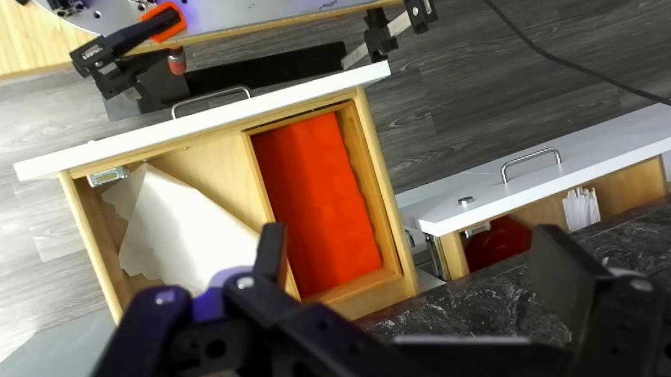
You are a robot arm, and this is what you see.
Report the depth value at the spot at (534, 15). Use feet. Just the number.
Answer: 5.1
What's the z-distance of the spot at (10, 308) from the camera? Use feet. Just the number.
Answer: 4.0
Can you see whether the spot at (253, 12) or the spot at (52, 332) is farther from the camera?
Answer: spot at (52, 332)
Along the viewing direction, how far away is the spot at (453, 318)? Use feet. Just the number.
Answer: 1.8
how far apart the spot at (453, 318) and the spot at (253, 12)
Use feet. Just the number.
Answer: 1.4
